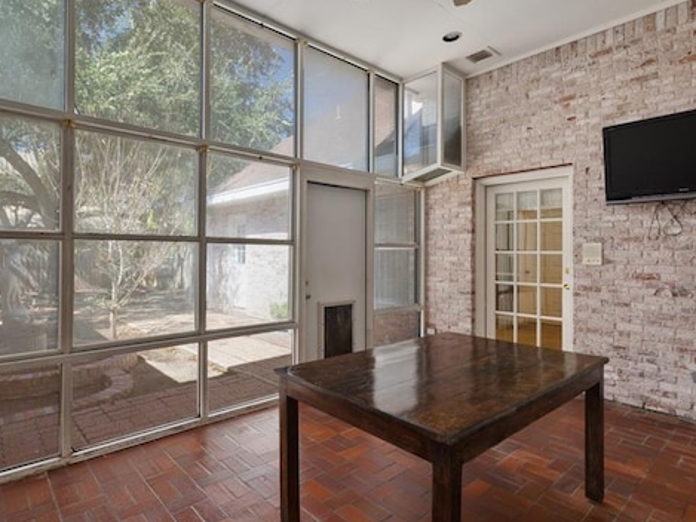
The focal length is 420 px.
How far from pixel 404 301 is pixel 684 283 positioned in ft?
8.48

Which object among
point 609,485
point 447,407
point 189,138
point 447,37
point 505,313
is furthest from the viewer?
point 505,313

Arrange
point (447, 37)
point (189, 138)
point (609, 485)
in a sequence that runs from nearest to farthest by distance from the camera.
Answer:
point (609, 485) < point (189, 138) < point (447, 37)

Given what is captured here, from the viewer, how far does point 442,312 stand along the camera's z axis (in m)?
5.03

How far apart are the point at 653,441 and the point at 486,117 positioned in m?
3.29

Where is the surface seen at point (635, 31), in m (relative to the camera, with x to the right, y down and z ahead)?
(2.41, -1.94, 3.63)

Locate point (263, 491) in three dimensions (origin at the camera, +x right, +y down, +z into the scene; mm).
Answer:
(-480, 1289, 2327)

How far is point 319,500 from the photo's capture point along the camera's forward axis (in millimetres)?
2267

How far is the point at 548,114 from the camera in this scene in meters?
4.16

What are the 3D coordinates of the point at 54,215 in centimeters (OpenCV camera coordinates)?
(-185, -29, 250)

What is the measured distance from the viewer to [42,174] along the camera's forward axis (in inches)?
96.6

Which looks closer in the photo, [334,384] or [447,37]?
[334,384]

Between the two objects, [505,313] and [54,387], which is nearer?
[54,387]

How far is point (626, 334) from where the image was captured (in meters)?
3.73

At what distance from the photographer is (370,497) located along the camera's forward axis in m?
2.30

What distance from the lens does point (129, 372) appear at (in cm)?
288

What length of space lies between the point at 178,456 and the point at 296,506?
1.11 metres

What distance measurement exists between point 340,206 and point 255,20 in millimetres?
1845

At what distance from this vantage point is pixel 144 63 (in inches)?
114

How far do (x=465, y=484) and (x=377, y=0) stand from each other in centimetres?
348

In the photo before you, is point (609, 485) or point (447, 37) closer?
point (609, 485)

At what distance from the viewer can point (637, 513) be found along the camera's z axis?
87.5 inches

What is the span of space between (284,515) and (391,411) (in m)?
0.93
